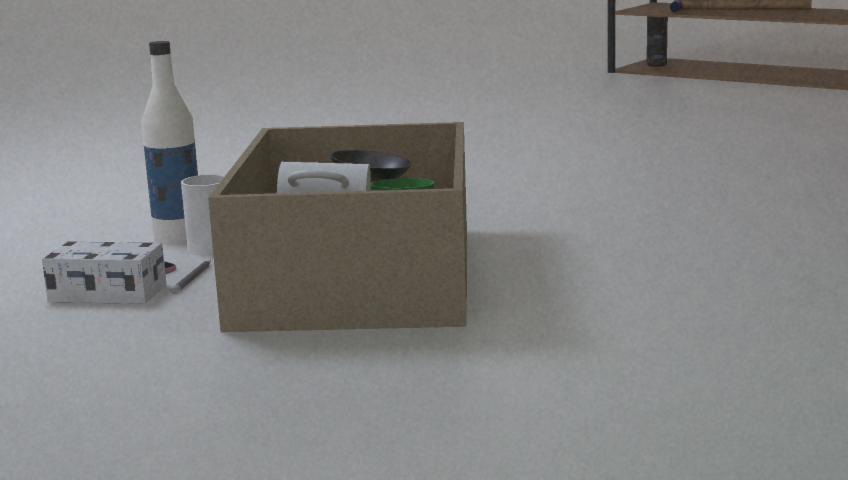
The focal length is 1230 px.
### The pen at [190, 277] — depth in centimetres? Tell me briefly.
169cm, roughly.

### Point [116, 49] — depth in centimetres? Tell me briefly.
401cm, roughly.

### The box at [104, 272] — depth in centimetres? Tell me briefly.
161cm, roughly.

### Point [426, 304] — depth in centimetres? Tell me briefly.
148cm, roughly.

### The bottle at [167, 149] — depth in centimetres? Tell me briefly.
182cm, roughly.

